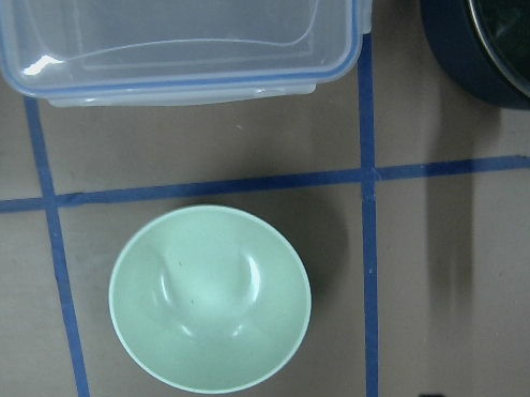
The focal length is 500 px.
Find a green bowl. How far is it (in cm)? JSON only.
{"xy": [210, 299], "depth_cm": 38.1}
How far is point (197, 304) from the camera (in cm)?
38.3
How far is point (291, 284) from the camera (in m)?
0.340
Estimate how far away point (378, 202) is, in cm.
36.2
